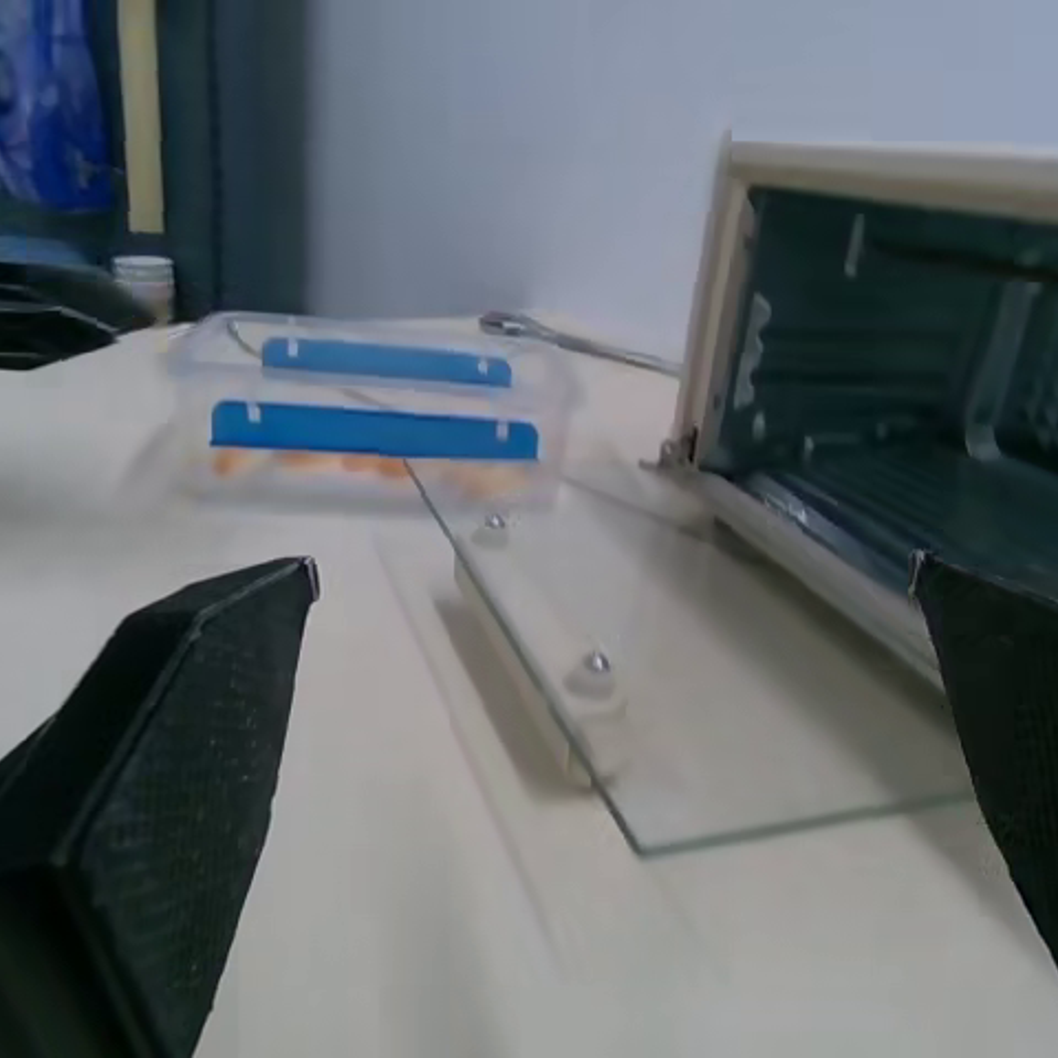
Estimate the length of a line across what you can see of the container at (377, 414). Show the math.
True span ~ 18.5 cm
Endpoints: (177, 405), (566, 424)
Span in the image = sqrt((566 - 177)**2 + (424 - 405)**2) = 389 px
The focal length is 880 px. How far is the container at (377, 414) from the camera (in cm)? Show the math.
Distance = focal length * true span / span in the image = 880 * 18.5 / 389 = 41.9 cm
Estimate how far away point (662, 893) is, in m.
0.23
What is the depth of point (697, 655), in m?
0.34
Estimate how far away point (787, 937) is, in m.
0.22
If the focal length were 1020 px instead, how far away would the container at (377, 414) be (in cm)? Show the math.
Distance = focal length * true span / span in the image = 1020 * 18.5 / 389 = 48.5 cm
